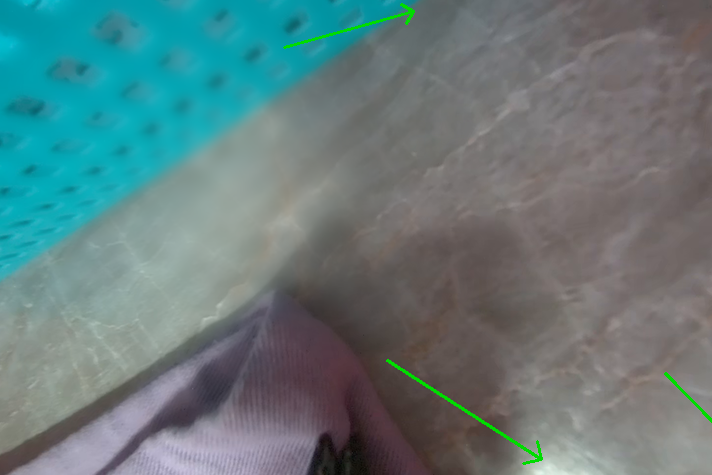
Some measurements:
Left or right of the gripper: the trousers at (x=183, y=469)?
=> left
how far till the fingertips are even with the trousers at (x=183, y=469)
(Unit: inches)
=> 0.7
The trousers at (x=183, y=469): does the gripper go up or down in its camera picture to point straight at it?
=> down
